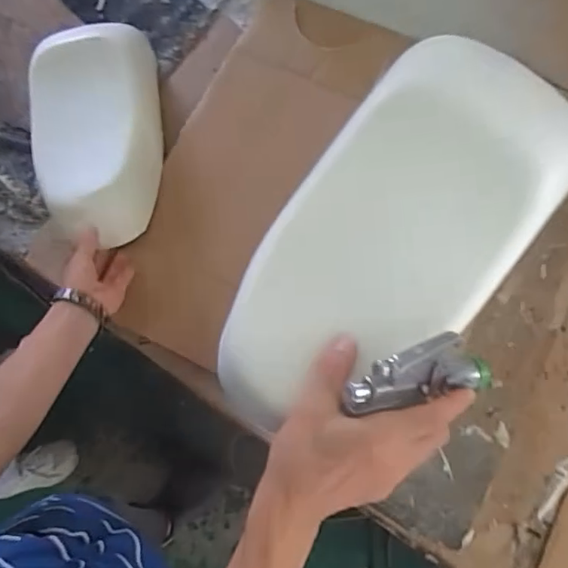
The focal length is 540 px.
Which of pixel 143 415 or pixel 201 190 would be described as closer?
pixel 201 190

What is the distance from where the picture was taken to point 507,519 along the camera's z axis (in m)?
0.729

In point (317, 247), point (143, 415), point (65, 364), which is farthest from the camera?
point (143, 415)

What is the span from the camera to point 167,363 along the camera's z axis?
2.555 ft

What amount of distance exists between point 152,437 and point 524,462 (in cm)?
101.4

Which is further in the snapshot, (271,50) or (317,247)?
(271,50)

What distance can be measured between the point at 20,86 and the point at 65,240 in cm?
28.2

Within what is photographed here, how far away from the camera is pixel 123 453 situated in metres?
1.460

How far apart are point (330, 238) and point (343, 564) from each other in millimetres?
1202

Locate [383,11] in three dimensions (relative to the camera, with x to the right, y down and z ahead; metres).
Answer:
(0.172, -0.473, 0.946)

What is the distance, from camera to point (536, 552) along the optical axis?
28.94 inches

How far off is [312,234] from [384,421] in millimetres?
158

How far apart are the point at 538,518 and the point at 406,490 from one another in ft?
0.601

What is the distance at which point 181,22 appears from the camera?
0.941 meters

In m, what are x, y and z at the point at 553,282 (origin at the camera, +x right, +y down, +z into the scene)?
(0.407, -0.003, 0.823)

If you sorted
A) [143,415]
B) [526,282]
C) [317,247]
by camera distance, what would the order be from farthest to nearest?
1. [143,415]
2. [526,282]
3. [317,247]

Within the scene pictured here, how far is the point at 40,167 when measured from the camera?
78.8cm

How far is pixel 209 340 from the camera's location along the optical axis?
2.800 feet

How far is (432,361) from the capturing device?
389 mm

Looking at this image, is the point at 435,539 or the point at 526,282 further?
the point at 526,282

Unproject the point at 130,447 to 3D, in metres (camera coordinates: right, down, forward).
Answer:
(-0.413, 0.441, 1.466)

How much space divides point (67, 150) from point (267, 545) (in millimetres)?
640

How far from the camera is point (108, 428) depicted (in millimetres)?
1489
